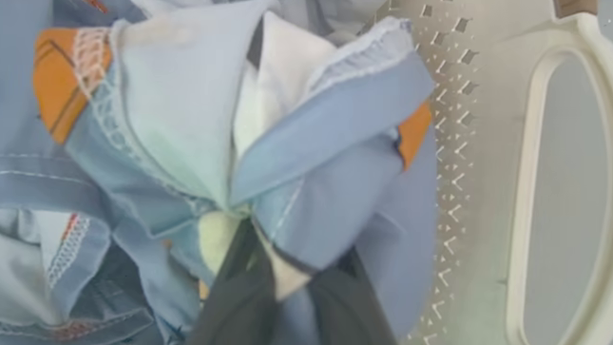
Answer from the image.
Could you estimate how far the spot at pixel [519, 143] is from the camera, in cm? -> 14.3 centimeters
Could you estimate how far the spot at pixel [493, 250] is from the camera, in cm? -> 15.0 centimeters
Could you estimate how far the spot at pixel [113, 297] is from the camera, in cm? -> 18.5 centimeters
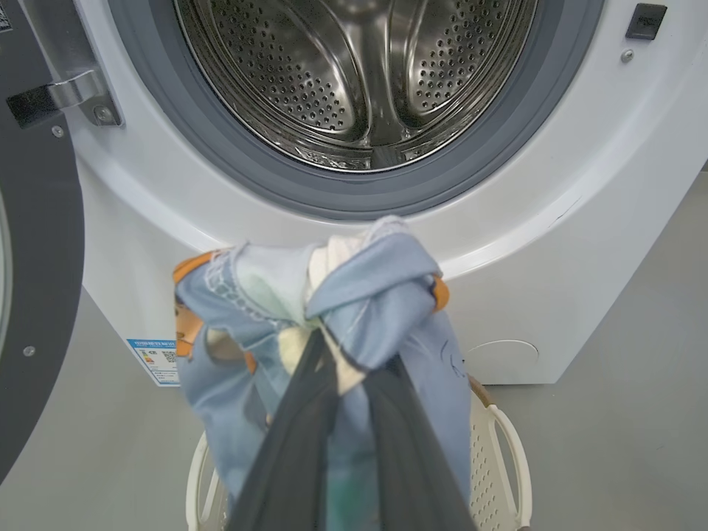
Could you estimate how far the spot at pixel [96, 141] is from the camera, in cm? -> 28.1 centimeters
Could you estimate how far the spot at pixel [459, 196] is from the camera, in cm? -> 32.2 centimeters
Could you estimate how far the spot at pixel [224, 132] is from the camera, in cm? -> 29.1 centimeters
